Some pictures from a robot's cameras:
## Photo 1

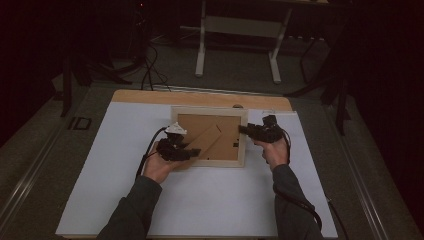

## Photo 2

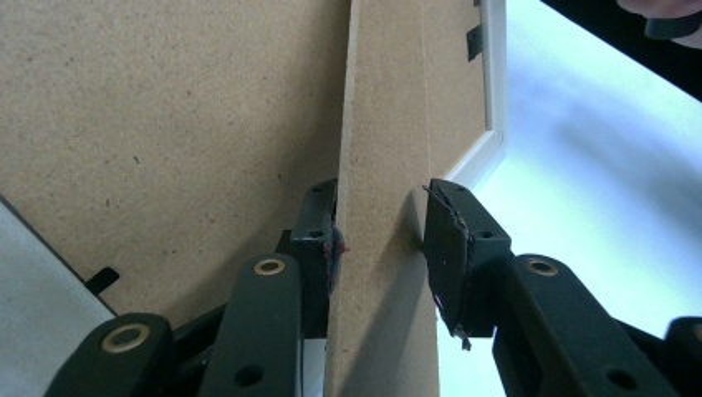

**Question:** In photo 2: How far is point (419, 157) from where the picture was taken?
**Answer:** 113 mm

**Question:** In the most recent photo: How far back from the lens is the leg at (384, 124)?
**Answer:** 100 mm

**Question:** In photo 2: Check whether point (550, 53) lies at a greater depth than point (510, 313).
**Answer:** yep

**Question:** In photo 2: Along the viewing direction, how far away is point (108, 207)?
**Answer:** 106 mm

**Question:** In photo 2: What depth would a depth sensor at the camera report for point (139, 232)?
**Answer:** 113 mm

